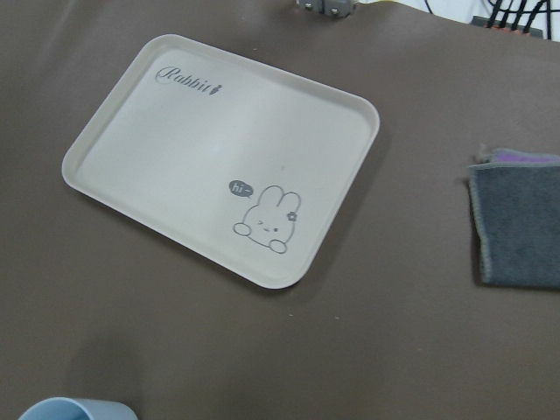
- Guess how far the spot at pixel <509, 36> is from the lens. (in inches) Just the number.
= 17.3
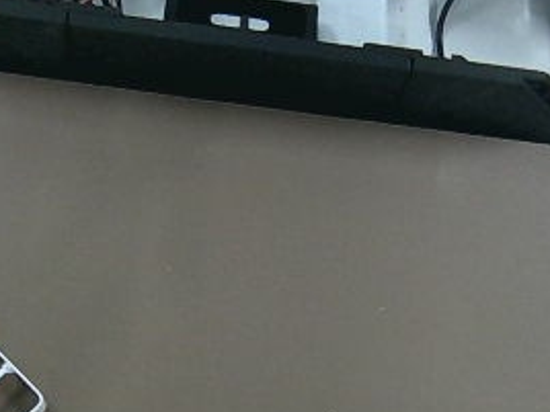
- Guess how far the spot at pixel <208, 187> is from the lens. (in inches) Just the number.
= 21.1
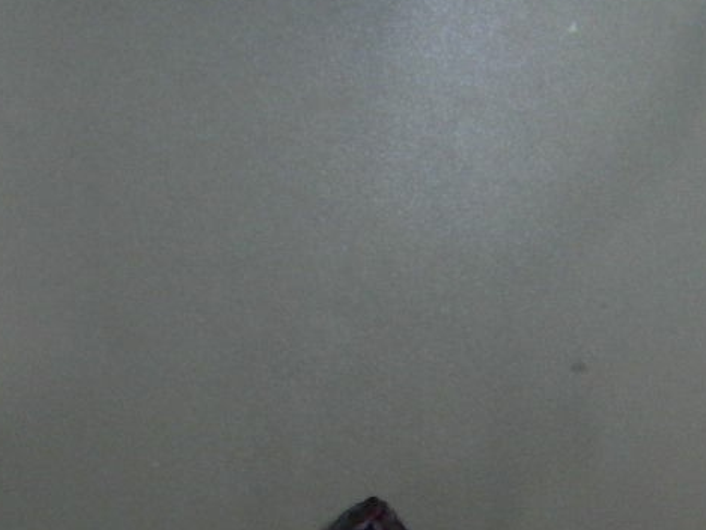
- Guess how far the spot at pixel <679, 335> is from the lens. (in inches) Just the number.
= 7.0
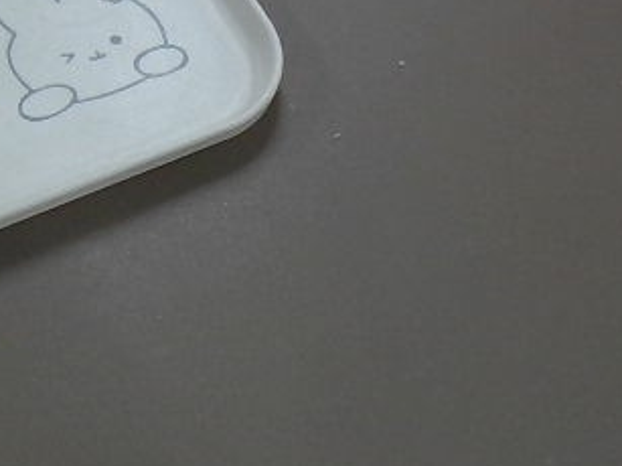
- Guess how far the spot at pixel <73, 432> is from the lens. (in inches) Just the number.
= 10.9
